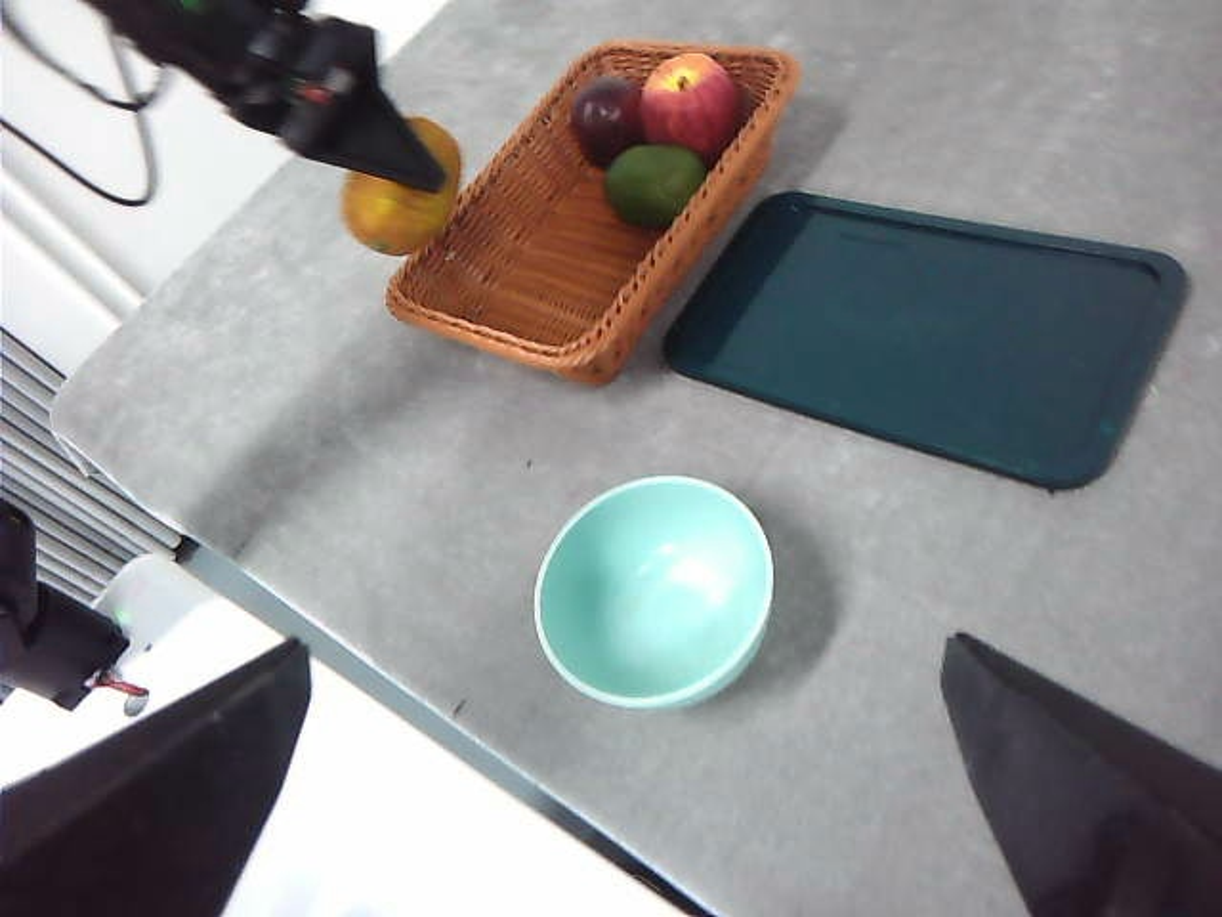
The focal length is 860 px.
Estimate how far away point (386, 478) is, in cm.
58.3
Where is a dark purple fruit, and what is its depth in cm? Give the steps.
Position in the image: (604, 119)
Opposite edges: (571, 122), (640, 122)
Size in the image = 640 - 571 = 69 px
Real size ~ 5.3 cm
Depth = focal length * real size / size in the image = 860 * 5.3 / 69 = 66.1 cm
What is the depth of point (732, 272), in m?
0.579
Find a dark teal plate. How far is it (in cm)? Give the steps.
Position in the image: (995, 348)
Opposite edges: (722, 255), (1144, 383)
Size in the image = sqrt((1144 - 722)**2 + (383 - 255)**2) = 441 px
Real size ~ 26.5 cm
Depth = focal length * real size / size in the image = 860 * 26.5 / 441 = 51.7 cm
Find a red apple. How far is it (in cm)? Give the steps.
Position in the image: (690, 100)
Opposite edges: (647, 86), (739, 123)
Size in the image = sqrt((739 - 647)**2 + (123 - 86)**2) = 99 px
Real size ~ 6.9 cm
Depth = focal length * real size / size in the image = 860 * 6.9 / 99 = 59.9 cm
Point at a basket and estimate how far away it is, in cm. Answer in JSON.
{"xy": [537, 277], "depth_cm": 63.1}
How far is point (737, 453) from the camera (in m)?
0.506
